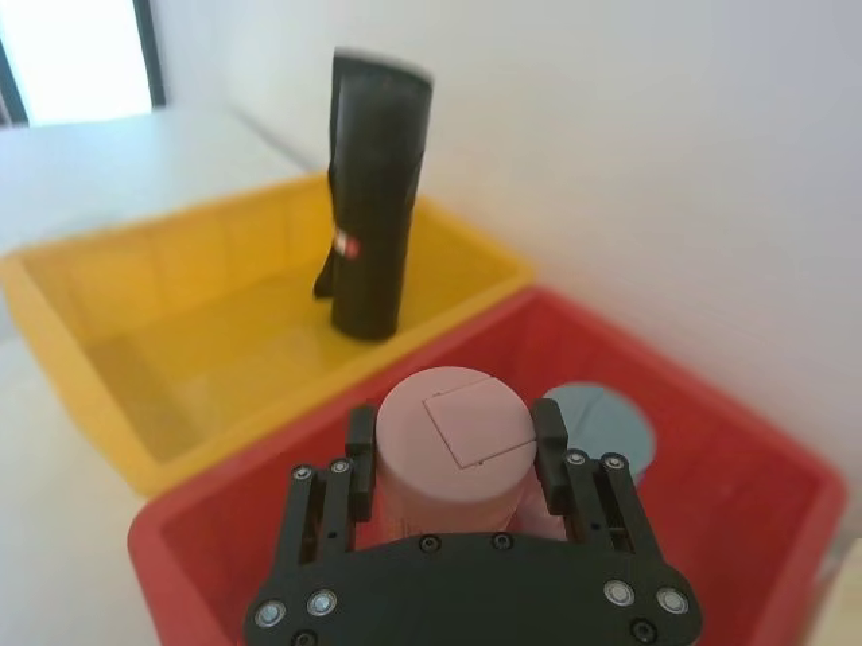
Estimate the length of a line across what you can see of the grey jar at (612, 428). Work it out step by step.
Physical span ≈ 4.4 cm
Edges: (547, 395), (655, 450)
Apparent span = √((655 − 547)² + (450 − 395)²) = 121 px
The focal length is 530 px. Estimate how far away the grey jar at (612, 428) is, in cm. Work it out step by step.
Distance = focal length × physical span / apparent span = 530 × 4.4 / 121 = 19.3 cm
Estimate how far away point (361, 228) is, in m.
0.27
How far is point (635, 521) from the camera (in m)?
0.13
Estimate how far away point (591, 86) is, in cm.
28.5
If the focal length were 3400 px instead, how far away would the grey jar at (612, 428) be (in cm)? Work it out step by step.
Distance = focal length × physical span / apparent span = 3400 × 4.4 / 121 = 123.6 cm
